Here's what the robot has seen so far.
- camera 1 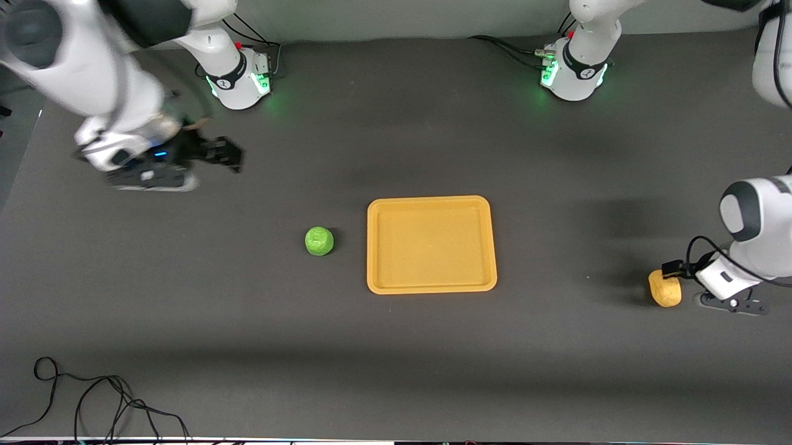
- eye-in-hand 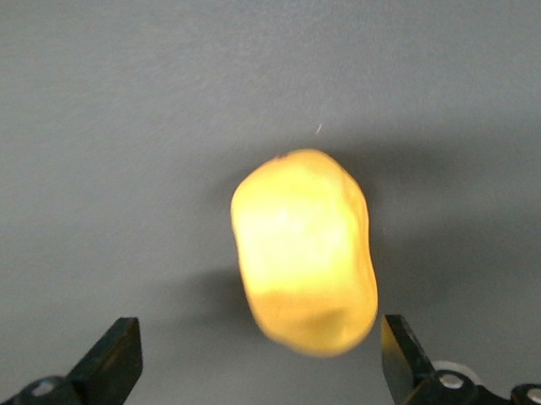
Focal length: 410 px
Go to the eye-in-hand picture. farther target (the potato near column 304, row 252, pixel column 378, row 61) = pixel column 378, row 61
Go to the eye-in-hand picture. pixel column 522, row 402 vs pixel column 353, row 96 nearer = pixel column 522, row 402
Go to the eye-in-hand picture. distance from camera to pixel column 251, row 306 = 0.17m
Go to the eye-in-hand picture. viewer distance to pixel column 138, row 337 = 0.16m
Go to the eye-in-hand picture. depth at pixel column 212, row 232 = 0.20m
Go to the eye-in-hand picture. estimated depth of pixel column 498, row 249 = 0.19m
